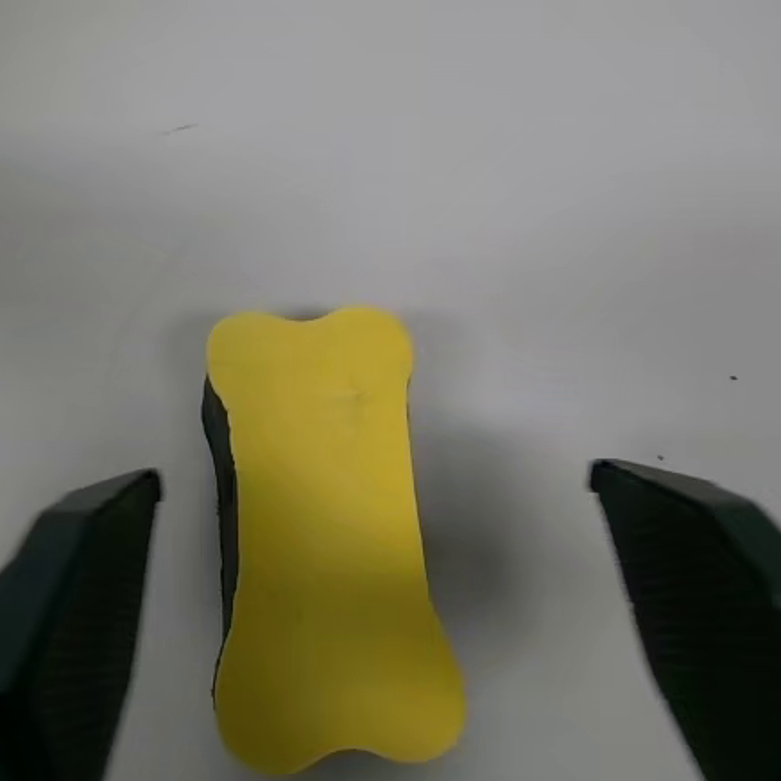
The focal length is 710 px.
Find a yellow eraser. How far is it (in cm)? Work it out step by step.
Location: (332, 540)
Opposite edges: (307, 319), (344, 751)
Size in pixels = √((344 − 307)² + (751 − 319)²) = 434 px
Actual size ≈ 6.9 cm
Depth = focal length × actual size / size in pixels = 710 × 6.9 / 434 = 11.3 cm
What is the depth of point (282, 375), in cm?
11.9
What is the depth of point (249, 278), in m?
0.143
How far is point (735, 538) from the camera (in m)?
0.072
